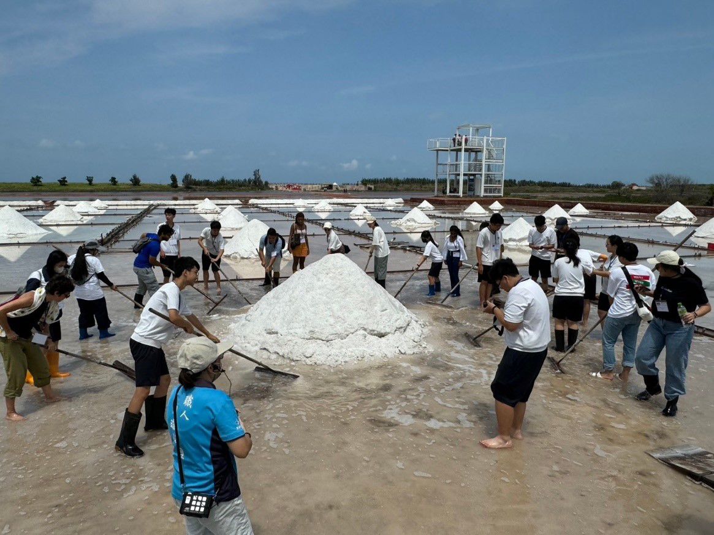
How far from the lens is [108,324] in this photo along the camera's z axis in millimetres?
5258

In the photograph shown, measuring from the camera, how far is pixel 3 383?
4.08 meters

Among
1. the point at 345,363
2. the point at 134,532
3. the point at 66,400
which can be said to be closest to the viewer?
the point at 134,532

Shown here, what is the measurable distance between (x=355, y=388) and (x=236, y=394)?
916mm

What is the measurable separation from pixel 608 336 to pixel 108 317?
5064mm

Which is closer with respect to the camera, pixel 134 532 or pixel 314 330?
pixel 134 532

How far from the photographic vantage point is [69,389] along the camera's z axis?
4016mm

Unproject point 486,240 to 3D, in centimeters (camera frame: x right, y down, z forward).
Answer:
(156, -33, 620)

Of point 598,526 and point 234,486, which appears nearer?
point 234,486

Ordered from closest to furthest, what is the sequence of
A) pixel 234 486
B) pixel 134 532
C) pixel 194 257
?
pixel 234 486
pixel 134 532
pixel 194 257

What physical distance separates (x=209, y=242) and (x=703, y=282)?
7500 millimetres

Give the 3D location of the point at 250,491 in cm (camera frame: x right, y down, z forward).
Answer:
(-55, 116, 266)

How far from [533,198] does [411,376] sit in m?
31.0

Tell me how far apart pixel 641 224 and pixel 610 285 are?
56.0 ft

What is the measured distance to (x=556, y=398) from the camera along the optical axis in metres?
3.86

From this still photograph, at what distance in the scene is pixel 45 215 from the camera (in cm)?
1991

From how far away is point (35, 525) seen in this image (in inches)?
95.1

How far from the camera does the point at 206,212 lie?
22.8m

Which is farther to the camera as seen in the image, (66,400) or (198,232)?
(198,232)

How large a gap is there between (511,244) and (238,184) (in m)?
47.7

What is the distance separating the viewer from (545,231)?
634 cm

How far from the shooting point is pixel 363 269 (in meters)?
8.77

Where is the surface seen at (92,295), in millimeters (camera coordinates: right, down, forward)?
(-2623, 282, 5090)
